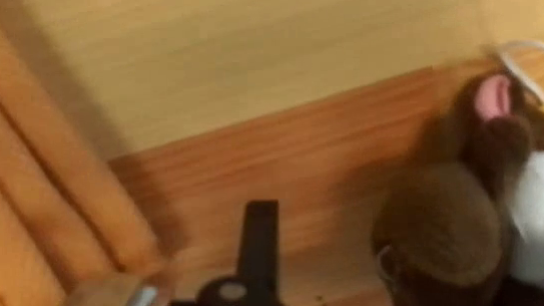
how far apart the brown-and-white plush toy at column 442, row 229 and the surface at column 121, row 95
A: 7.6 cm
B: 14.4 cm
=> A
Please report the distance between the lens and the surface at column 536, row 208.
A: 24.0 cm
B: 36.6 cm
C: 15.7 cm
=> C
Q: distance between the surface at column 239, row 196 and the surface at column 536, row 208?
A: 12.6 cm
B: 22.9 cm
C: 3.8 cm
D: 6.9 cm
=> D
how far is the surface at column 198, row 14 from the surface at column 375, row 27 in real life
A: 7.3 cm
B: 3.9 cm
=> B
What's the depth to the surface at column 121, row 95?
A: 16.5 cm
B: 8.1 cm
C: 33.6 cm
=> A
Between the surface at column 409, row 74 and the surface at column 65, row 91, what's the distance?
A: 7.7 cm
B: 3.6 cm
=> A
